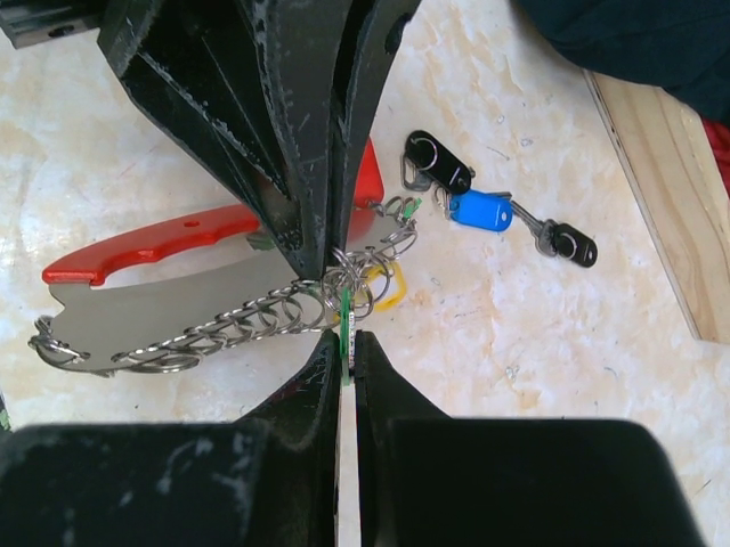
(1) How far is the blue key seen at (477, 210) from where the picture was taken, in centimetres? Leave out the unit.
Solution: 27.7
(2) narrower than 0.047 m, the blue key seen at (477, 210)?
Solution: yes
